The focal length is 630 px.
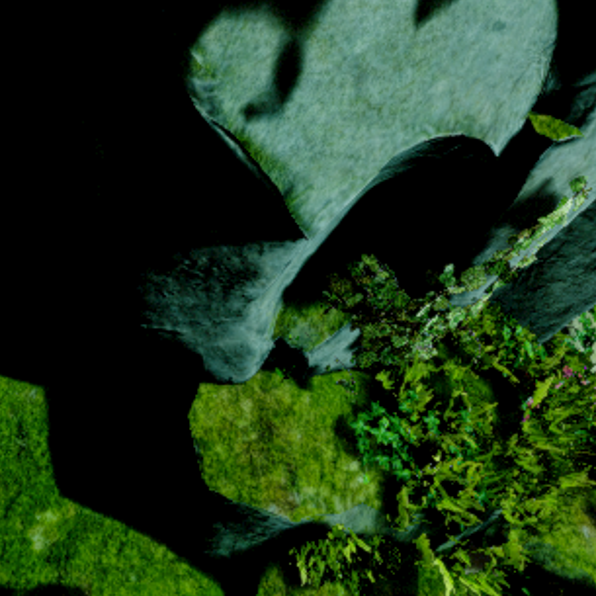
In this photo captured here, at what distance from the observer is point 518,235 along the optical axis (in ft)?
12.5

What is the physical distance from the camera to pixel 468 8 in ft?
8.50

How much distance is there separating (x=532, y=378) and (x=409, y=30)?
12.6ft

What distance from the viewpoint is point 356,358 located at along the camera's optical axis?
4.80m

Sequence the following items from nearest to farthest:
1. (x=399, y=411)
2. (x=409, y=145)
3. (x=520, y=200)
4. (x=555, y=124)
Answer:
(x=409, y=145)
(x=555, y=124)
(x=520, y=200)
(x=399, y=411)

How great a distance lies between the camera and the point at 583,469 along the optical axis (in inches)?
215

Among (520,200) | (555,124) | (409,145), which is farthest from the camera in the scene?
(520,200)

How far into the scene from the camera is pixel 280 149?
249cm

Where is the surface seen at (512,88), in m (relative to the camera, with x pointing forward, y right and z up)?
(3.01, 1.08, 1.05)

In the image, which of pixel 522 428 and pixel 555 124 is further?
pixel 522 428

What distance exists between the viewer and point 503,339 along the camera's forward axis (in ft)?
18.8

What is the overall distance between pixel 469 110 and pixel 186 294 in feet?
6.00

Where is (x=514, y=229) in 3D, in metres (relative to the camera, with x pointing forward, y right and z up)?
(3.81, 1.36, 0.44)

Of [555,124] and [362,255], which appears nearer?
[555,124]

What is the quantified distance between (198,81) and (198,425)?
2.71 meters

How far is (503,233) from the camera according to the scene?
3809 mm

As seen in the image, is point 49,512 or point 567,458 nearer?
point 49,512

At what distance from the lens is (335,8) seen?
2274 millimetres

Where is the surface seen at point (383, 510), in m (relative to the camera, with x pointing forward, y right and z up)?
(4.49, 0.62, -1.49)

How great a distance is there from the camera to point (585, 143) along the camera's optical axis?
336 cm

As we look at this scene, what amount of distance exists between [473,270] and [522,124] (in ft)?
3.61

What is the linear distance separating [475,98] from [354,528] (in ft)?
9.89

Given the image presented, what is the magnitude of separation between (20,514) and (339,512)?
217 cm
